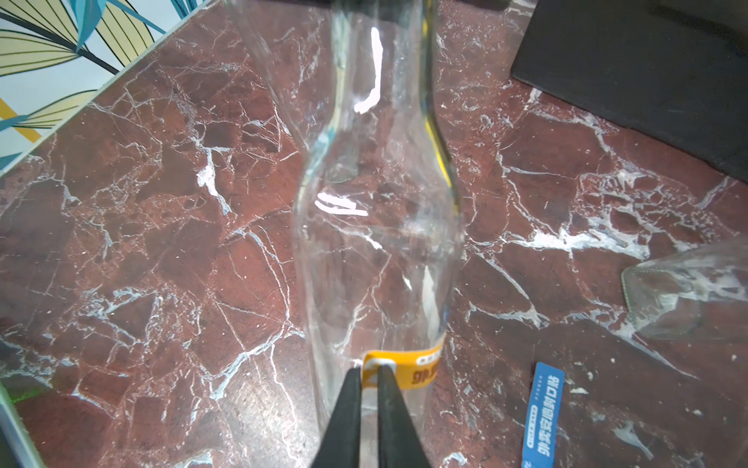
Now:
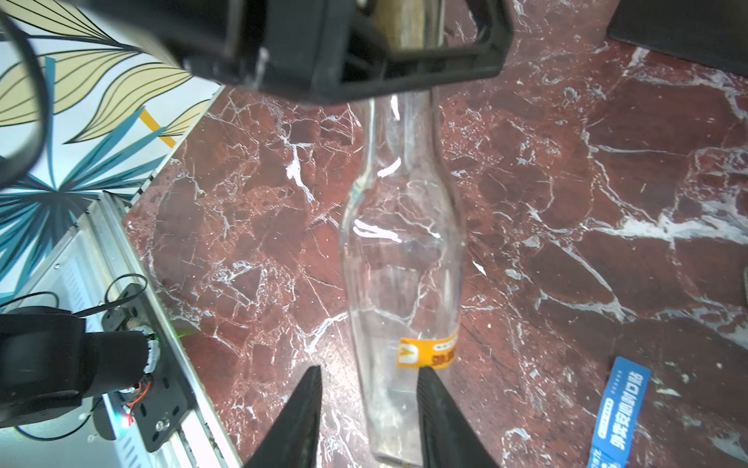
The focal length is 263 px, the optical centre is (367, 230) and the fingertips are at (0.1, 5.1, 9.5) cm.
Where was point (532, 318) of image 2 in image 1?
[463, 331]
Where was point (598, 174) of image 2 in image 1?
[511, 192]
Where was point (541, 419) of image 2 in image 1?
[476, 438]
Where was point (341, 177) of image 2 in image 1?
[265, 186]
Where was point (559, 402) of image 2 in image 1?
[491, 417]
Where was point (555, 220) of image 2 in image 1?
[479, 234]
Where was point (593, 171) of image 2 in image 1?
[507, 189]
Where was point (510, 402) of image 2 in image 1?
[446, 425]
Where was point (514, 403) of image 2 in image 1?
[450, 425]
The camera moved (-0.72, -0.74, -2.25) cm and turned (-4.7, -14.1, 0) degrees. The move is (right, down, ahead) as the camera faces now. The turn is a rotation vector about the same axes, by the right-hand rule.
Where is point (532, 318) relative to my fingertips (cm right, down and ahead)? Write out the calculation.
Same point in image 1: (463, 331)
Lens distortion: small
Without the rotation = (463, 331) rotated by (4.7, 14.1, 0) degrees = (541, 318)
Disparity in x = 541 - 532 = 9 px, too small to triangulate
Depth ≈ 22.2 cm
Right of the camera ≈ 14.0 cm
Down from the camera ≈ 6.9 cm
From the fingertips = (right, down, depth) - fingertips = (14.0, 6.9, 22.2) - (0.1, 5.1, 9.5) = (13.9, 1.8, 12.7) cm
Would the fingertips close on that exact spot? no
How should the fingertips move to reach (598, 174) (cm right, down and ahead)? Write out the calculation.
Same point in image 1: (511, 192)
Lens distortion: small
Without the rotation = (511, 192) rotated by (4.7, 14.1, 0) degrees = (614, 160)
Disparity in x = 614 - 598 = 16 px
Pixels from centre = 614 - 367 = 247 px
Depth = (focal length * move right - pixels from centre * move ahead) / disparity = (263 * (-0.72) - 247 * (-2.25)) / 16 = (-189.36 - (-555.75)) / 16 = 366.39 / 16 = 22.9 cm
Right of the camera ≈ 20.2 cm
Down from the camera ≈ -4.6 cm
From the fingertips = (right, down, depth) - fingertips = (20.2, -4.6, 22.9) - (0.1, 5.1, 9.5) = (20.1, -9.7, 13.4) cm
Would the fingertips close on that exact spot? no
